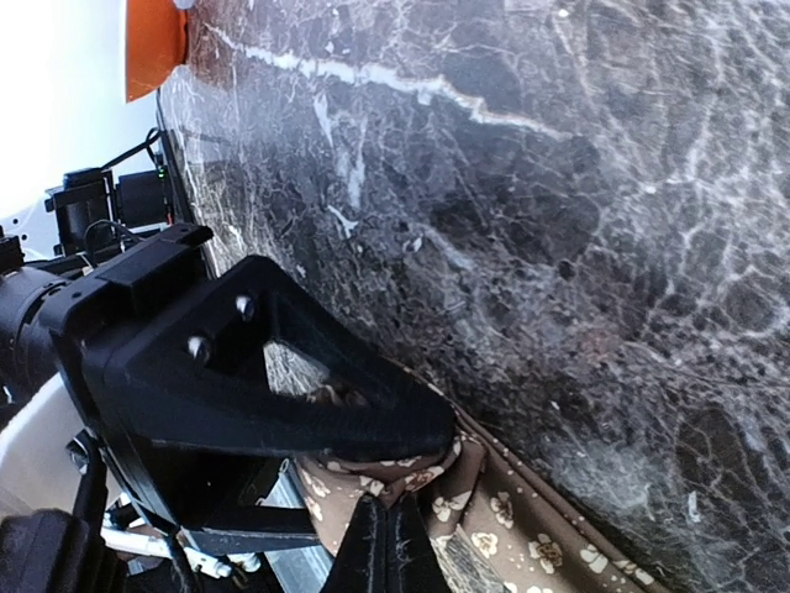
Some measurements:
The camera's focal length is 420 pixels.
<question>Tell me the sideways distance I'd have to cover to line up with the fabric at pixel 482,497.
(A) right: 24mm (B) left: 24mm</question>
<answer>A</answer>
